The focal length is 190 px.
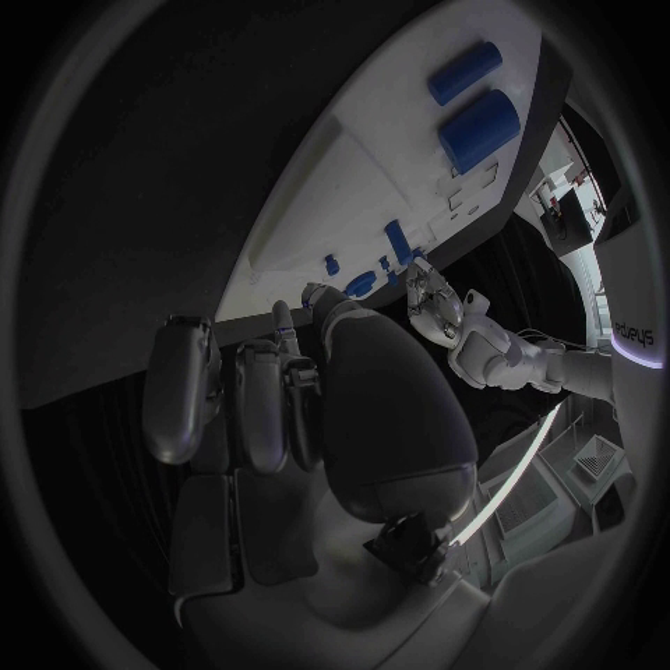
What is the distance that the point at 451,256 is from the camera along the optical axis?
52.9 centimetres

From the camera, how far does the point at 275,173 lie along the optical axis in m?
0.100

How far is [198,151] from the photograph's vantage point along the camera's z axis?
2.50 inches

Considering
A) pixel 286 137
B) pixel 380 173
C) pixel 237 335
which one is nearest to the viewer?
pixel 286 137

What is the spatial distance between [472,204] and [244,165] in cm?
31.2

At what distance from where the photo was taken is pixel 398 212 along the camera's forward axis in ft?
0.530

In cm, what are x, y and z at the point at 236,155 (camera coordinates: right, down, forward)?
(-5.2, -7.9, 7.7)

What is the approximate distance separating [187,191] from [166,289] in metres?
0.086

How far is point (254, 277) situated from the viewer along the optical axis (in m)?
0.175

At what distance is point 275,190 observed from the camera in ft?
0.347

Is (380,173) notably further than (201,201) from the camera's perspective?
Yes

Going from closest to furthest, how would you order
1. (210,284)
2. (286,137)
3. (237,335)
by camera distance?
(286,137), (210,284), (237,335)

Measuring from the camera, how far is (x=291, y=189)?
10.0 cm

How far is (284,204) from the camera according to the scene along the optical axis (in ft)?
0.348

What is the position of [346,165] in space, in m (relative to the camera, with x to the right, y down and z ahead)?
(0.010, -0.081, 0.094)

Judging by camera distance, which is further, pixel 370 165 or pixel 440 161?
pixel 440 161

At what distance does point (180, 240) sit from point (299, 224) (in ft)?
0.283

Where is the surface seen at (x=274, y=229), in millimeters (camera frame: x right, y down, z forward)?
(-38, -57, 116)

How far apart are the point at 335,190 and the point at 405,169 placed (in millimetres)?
75

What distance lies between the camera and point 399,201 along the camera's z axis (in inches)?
5.76

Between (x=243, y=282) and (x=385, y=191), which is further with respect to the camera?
(x=243, y=282)

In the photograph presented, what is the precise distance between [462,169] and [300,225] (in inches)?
5.14

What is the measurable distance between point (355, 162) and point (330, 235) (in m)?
0.059
